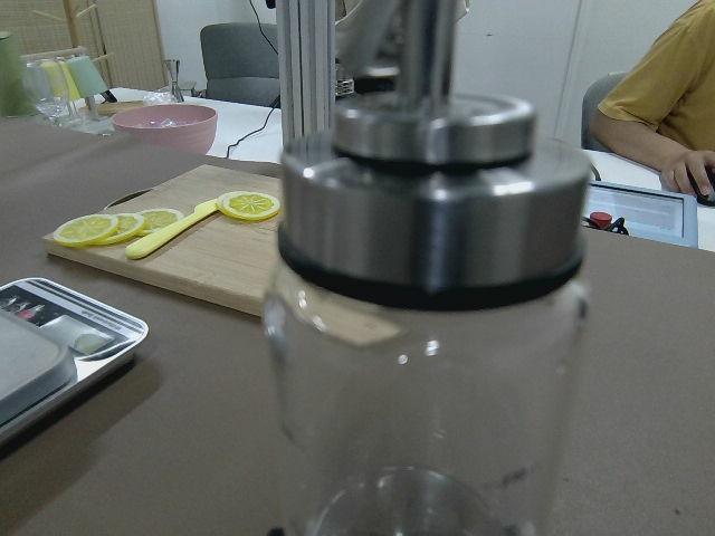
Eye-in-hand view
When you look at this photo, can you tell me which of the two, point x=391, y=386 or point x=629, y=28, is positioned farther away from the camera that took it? point x=629, y=28
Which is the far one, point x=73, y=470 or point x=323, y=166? point x=323, y=166
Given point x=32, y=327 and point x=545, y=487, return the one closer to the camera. point x=545, y=487
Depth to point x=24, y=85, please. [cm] 101.4 centimeters
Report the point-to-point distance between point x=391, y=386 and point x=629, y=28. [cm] 225.4 centimeters
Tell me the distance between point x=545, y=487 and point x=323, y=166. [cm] 23.4 centimeters
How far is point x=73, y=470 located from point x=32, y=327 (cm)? 10.1 centimeters
